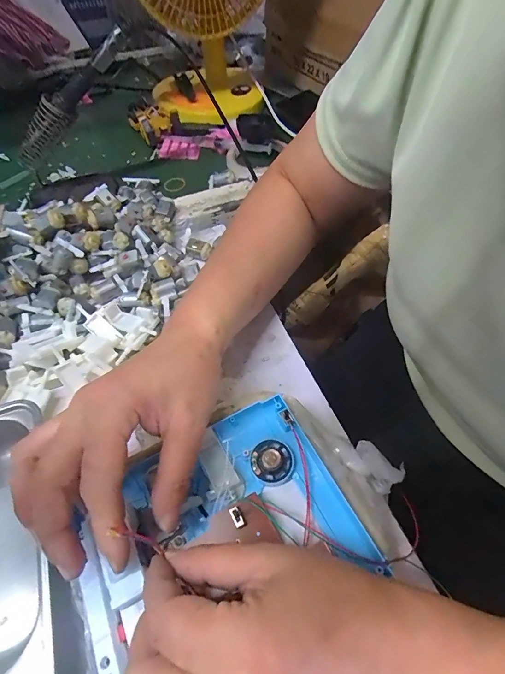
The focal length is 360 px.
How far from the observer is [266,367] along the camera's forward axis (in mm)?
340

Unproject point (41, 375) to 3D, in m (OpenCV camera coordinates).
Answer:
(-0.186, 0.034, 0.320)

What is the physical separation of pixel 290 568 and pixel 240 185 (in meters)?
0.44

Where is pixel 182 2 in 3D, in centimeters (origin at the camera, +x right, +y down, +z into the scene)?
(-9.3, -44.3, 48.2)

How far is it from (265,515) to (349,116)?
27.6cm

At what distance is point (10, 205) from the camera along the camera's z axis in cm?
47.5

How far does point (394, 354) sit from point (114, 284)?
1.089 ft

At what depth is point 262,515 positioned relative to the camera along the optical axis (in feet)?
0.76

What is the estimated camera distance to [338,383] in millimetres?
453

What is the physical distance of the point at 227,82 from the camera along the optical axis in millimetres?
641

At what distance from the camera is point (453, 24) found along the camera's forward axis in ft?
0.64

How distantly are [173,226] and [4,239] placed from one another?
17.5 centimetres

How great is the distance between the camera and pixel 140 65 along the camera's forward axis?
2.451 ft

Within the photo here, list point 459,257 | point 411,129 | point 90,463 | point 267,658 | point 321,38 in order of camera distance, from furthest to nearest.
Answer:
point 321,38
point 411,129
point 459,257
point 90,463
point 267,658

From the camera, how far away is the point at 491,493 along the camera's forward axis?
0.35 metres

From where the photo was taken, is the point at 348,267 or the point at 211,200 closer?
the point at 211,200

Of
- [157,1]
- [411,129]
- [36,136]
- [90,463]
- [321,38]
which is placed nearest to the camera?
[90,463]

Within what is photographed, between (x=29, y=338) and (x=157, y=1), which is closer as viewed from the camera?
(x=29, y=338)

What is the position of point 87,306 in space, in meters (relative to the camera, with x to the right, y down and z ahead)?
(-0.177, -0.033, 0.389)

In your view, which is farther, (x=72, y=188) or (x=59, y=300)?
(x=72, y=188)

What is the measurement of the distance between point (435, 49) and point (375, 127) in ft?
0.18

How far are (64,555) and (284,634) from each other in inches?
4.52

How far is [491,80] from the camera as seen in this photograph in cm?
18.5
